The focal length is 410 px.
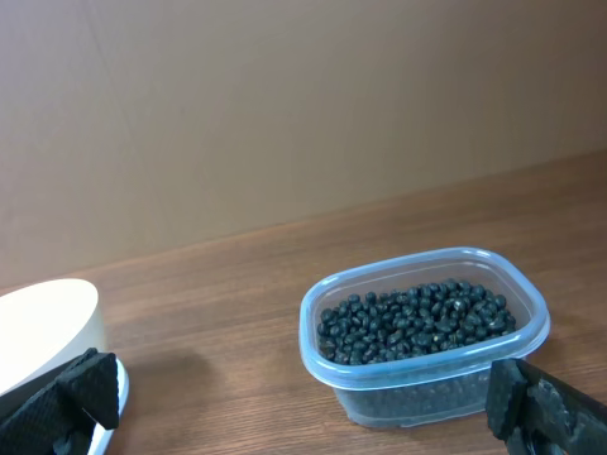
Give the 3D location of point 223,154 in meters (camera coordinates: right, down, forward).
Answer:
(-0.115, -0.104, 0.589)

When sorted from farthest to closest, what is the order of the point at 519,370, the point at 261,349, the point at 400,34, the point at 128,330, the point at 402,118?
the point at 402,118
the point at 400,34
the point at 128,330
the point at 261,349
the point at 519,370

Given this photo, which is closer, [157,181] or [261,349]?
[261,349]

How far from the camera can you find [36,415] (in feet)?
0.232

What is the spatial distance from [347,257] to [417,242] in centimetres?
8.8

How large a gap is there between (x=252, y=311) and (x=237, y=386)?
105 mm

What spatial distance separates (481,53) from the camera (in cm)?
53.7

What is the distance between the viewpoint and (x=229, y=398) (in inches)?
13.63

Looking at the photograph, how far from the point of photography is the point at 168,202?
0.619 metres

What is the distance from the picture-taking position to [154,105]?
1.818 ft

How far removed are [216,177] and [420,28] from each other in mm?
341

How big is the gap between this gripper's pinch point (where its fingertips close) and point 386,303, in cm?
24.1

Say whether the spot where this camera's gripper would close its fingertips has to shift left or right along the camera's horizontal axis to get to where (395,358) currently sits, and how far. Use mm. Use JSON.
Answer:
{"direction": "right", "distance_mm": 63}

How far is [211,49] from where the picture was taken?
524 millimetres

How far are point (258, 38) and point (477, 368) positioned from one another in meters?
0.458

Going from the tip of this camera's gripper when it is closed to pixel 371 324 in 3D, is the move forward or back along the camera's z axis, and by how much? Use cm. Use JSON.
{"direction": "forward", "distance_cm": 21.4}

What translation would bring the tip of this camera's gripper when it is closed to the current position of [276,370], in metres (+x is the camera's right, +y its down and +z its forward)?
(-0.023, 0.092, 0.268)

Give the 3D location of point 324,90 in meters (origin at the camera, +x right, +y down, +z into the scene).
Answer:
(0.028, -0.185, 0.552)

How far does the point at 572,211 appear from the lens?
478mm

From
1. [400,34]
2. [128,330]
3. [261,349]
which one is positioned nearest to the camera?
[261,349]

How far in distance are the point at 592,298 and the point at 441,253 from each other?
0.142m

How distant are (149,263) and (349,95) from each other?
1.260 feet

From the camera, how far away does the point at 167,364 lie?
1.324ft

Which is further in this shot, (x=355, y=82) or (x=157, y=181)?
(x=157, y=181)

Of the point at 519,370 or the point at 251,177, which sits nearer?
the point at 519,370

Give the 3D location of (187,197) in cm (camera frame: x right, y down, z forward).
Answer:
(-17.4, -4.5, 61.7)

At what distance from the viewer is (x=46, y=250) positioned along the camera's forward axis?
651 millimetres
